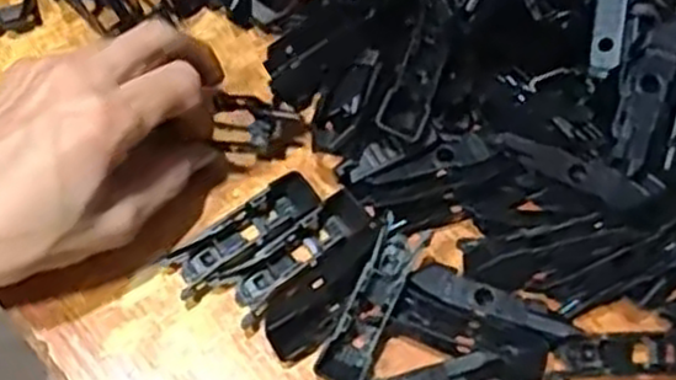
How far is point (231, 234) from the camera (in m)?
0.347
